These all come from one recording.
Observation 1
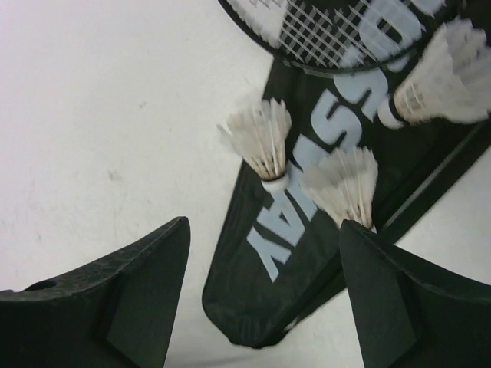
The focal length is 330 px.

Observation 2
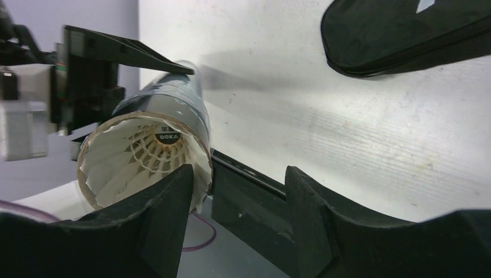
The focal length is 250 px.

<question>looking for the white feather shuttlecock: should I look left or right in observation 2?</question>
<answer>left</answer>
